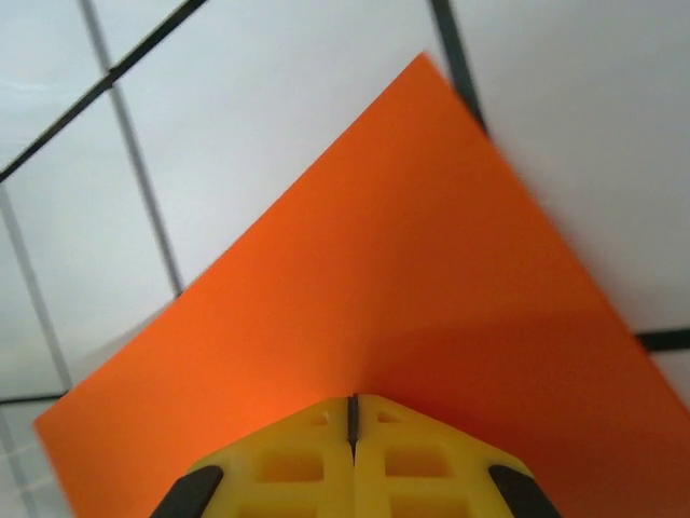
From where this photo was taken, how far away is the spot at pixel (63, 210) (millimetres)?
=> 162 millimetres
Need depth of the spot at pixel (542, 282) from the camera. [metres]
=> 0.077 metres
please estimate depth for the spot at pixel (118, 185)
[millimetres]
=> 140 millimetres
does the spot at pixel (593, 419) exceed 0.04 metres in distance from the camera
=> yes
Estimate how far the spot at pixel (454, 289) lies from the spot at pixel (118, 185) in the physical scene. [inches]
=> 4.6 inches
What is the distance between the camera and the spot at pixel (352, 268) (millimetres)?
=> 95 millimetres
